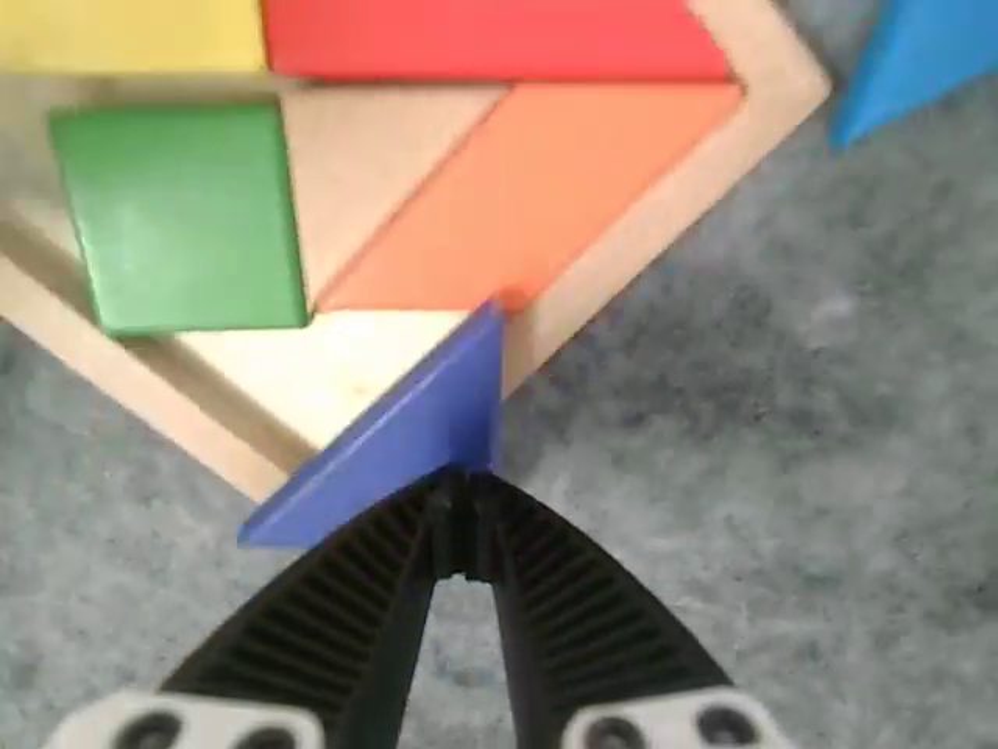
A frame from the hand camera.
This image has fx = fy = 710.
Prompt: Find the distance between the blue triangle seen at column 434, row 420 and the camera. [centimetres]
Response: Approx. 12.6 centimetres.

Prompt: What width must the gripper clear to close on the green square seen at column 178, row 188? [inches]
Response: Approx. 1.4 inches.

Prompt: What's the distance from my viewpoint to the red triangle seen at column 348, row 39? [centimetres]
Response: Approx. 10.5 centimetres.

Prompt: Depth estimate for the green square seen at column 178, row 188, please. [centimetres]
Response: Approx. 11.6 centimetres.

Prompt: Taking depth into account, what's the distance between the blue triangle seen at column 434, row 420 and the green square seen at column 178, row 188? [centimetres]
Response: Approx. 5.7 centimetres.

